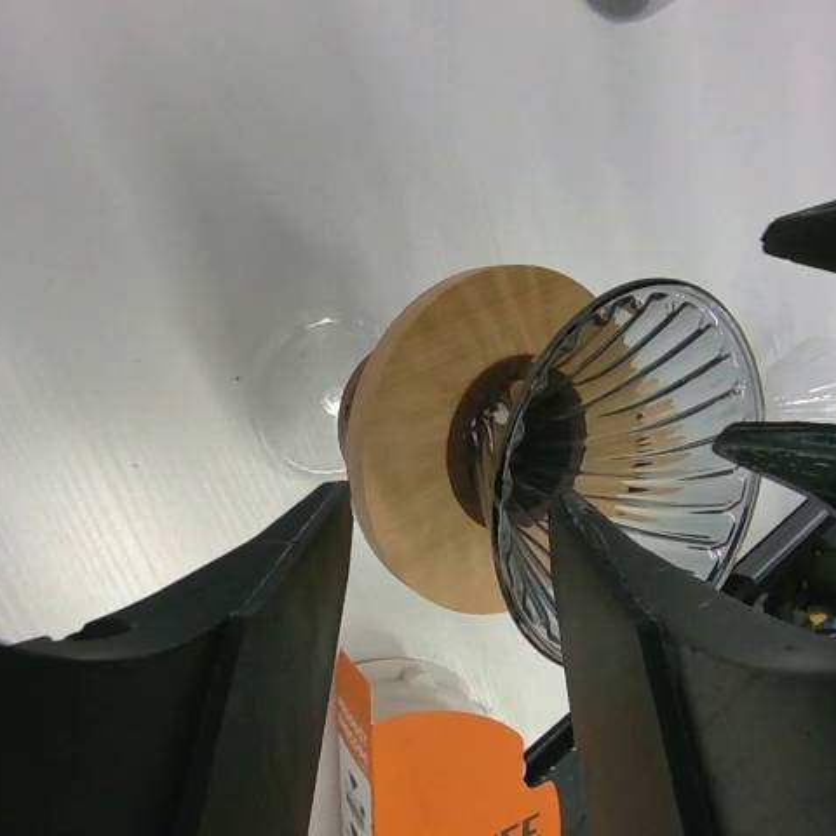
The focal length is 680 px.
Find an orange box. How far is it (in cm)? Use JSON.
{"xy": [424, 774], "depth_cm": 34.5}
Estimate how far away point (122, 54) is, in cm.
27.4
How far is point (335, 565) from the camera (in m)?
0.13
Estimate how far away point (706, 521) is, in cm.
22.3
